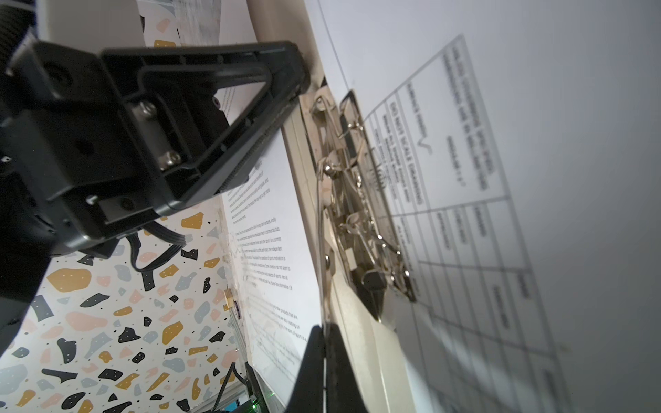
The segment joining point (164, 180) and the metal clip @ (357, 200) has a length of 82 mm.
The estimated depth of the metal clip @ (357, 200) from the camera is 90 mm.
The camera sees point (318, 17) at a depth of 89 mm.
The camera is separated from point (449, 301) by 65 mm.
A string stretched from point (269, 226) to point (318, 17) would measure 126 mm.
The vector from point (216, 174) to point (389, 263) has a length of 81 mm.
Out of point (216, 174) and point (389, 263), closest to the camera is point (389, 263).
